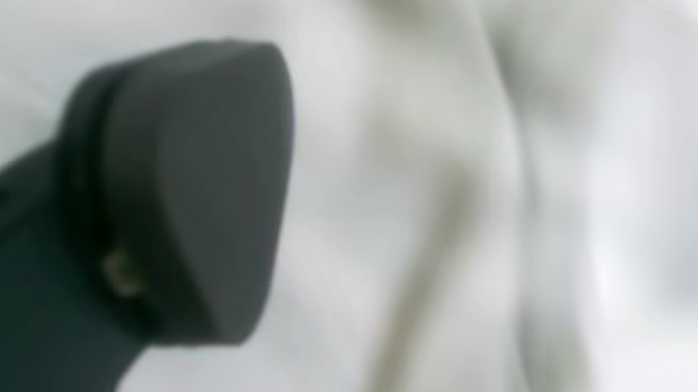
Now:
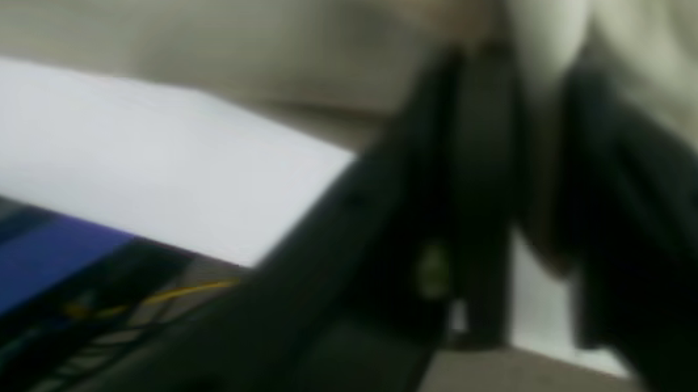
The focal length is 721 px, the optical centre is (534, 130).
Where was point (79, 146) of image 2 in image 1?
out of view
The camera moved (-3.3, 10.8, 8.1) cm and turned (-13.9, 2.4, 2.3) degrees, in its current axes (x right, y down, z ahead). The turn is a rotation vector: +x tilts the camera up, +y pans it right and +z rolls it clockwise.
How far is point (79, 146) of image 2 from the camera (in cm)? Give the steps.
Match in image 1: out of view, so can't triangulate
Estimated depth ≈ 19.0 cm
